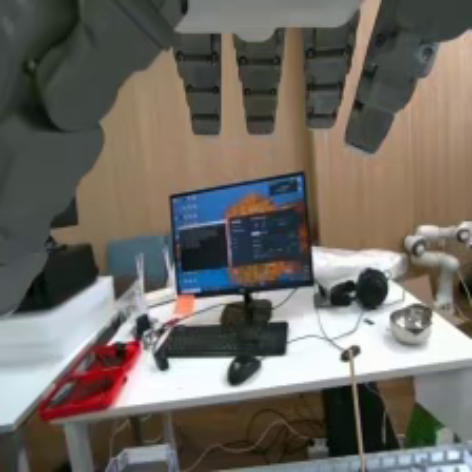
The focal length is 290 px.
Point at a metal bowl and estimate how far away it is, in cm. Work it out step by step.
Pixel: (409, 325)
Endpoints: (390, 324), (430, 324)
Apparent span = 430 - 390 = 40 px
Actual span ≈ 11.2 cm
Depth = focal length · actual span / apparent span = 290 · 11.2 / 40 = 81.2 cm
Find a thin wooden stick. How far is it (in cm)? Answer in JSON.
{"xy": [357, 409], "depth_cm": 39.2}
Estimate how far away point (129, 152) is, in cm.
286.1
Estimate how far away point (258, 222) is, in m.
1.124
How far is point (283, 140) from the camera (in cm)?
278.0
